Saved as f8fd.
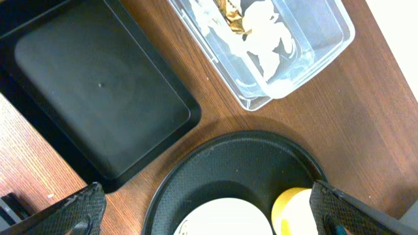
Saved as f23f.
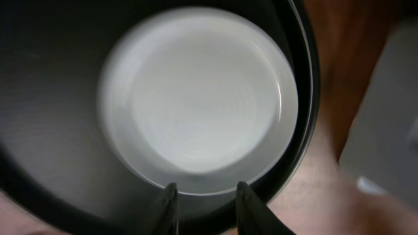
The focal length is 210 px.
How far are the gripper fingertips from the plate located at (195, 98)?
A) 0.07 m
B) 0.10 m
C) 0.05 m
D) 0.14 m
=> D)
